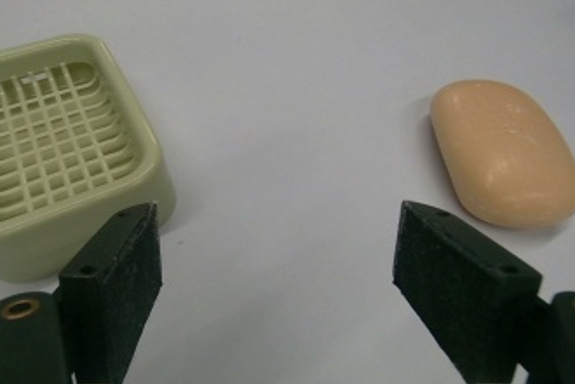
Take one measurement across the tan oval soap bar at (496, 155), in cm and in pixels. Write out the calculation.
Real size: about 5.7 cm
Endpoints: (450, 173), (560, 133)
Apparent size = sqrt((560 - 450)^2 + (173 - 133)^2) = 117 px
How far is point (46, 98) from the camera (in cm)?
20.2
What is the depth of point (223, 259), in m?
0.17
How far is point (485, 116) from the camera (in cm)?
18.4
